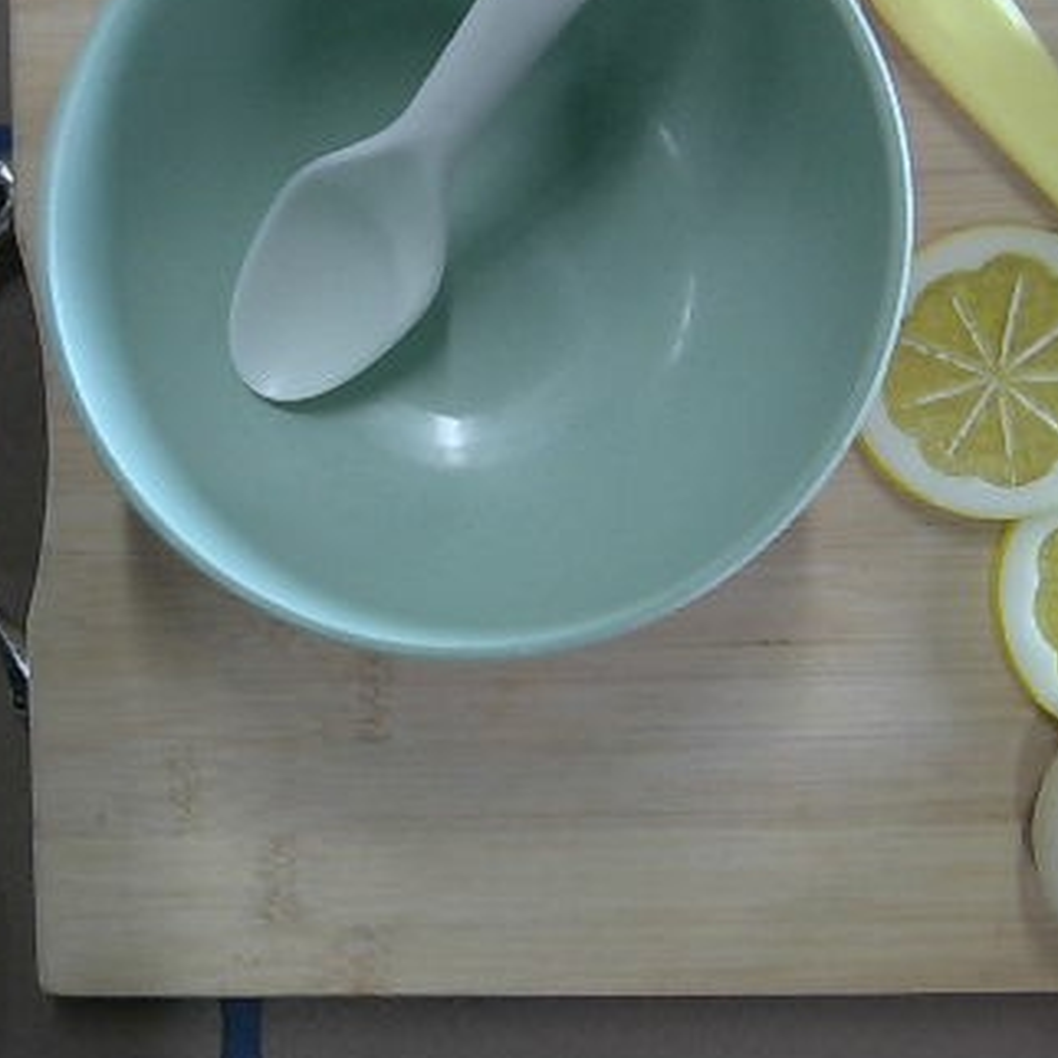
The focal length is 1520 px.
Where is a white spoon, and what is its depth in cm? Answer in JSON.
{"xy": [346, 254], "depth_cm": 27.6}
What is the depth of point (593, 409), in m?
0.28
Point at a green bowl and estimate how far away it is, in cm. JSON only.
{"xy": [632, 386], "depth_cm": 27.8}
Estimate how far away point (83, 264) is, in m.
0.25
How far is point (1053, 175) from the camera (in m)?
0.30
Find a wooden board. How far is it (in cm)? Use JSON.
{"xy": [757, 796], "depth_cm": 31.1}
